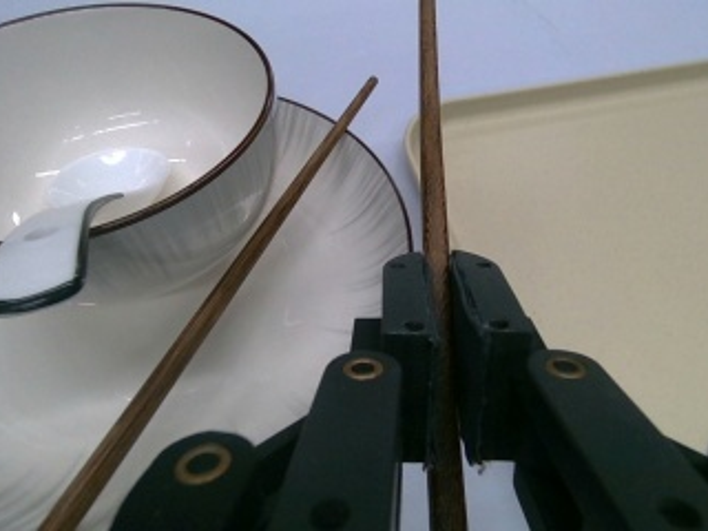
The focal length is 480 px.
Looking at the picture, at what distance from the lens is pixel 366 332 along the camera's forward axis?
87 mm

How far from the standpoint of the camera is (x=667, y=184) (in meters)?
0.222

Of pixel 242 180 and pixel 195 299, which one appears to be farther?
pixel 195 299

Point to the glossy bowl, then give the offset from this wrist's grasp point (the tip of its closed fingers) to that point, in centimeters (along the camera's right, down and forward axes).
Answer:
(118, 122), offset (-11.0, -6.4, 8.2)

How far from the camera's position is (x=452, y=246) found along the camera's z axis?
7.91 inches

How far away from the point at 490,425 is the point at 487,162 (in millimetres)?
178

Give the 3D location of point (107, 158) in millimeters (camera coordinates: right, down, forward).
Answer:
(-96, -42, 194)

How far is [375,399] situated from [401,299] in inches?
0.98

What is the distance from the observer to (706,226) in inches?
8.13

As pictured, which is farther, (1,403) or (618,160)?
(618,160)

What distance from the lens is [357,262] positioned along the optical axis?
0.615ft

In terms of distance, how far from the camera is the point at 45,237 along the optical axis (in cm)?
10.2

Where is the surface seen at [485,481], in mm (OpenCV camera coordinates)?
(42, 68, 149)

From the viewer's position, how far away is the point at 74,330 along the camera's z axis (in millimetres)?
180

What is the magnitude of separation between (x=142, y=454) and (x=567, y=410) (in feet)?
0.455

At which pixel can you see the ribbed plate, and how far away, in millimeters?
[328,332], 174 millimeters

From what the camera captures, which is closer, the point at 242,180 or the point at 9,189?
the point at 242,180

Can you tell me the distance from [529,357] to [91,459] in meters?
0.141

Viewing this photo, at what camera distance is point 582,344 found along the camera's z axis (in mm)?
174
